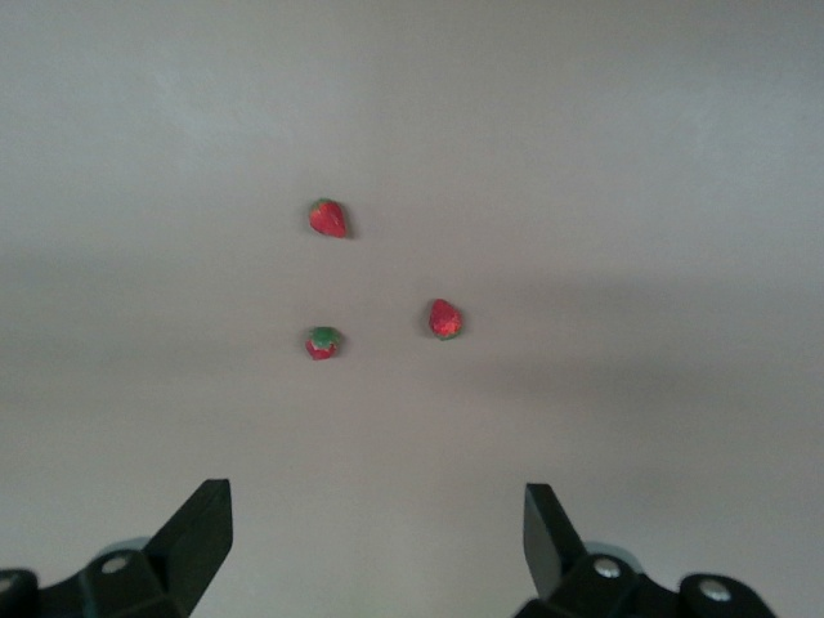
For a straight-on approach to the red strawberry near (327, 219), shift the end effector 0.07 meters to the left and 0.11 meters up.
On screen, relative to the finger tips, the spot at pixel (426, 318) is higher.
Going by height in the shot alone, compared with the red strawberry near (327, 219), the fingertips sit lower.
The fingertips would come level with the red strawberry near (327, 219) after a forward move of 0.30 meters.
